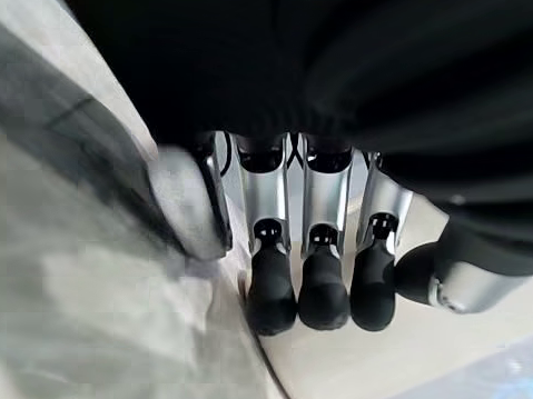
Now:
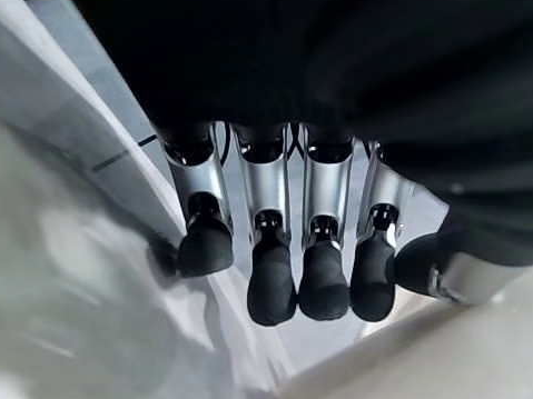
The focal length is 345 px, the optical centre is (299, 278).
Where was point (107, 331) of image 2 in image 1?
[217, 274]
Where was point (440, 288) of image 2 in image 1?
on the gripper
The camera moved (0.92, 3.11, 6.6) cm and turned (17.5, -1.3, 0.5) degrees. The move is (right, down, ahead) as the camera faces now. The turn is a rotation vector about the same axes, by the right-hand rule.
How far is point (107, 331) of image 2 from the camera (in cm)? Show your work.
In image 1: (217, 274)
Lens distortion: small
With the camera's turn undone = (217, 274) rotated by (-17.5, 1.3, -0.5) degrees = (222, 383)
Parallax in x = 222 − 107 = 115 px
Pixels from centre = 222 − 299 = -77 px
Depth = (focal length × move right − pixels from centre × move ahead) ÷ parallax = (345 × 0.92 − (-77) × 6.6) ÷ 115 = (317.4 − (-508.2)) ÷ 115 = 825.6 ÷ 115 = 7.2 cm
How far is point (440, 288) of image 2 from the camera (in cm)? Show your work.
In image 1: it moves with the camera, so can't triangulate
Depth ≈ 11.8 cm
